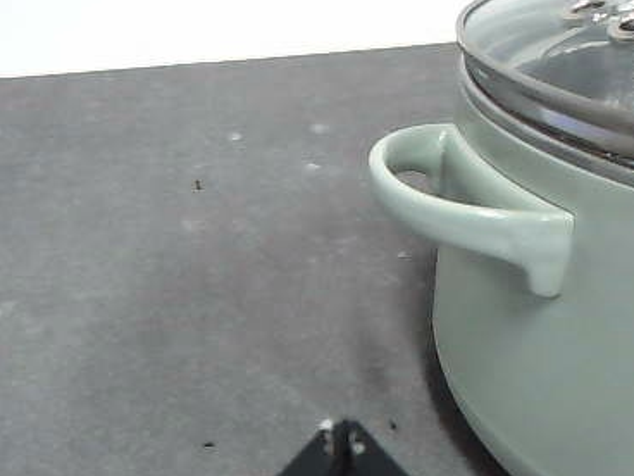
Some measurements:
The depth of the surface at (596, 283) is 20 centimeters.
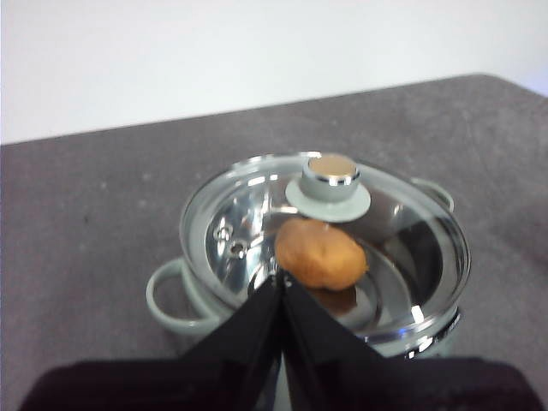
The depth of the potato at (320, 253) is 36 centimeters.
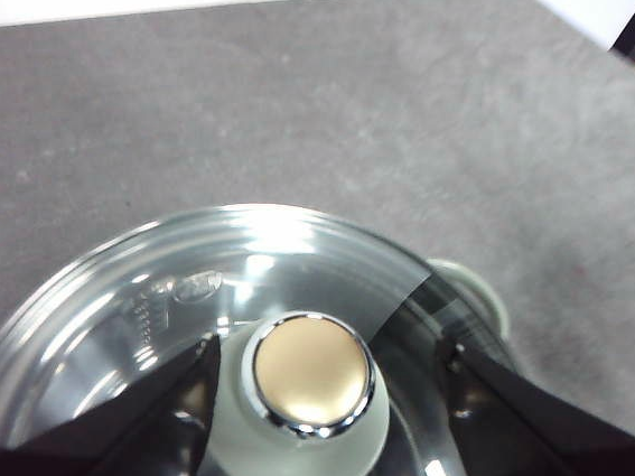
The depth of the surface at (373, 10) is 76 centimeters.
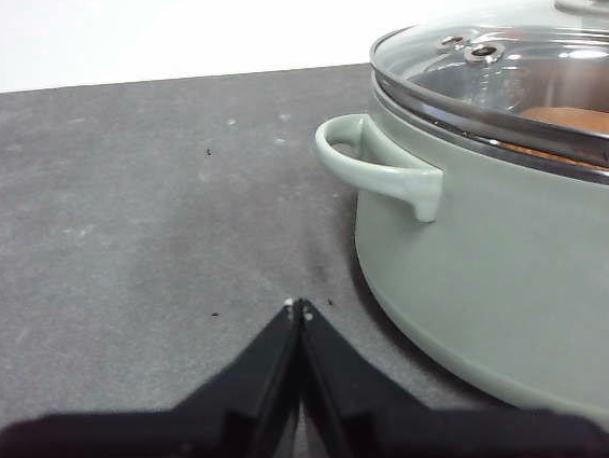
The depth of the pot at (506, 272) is 20 centimeters.
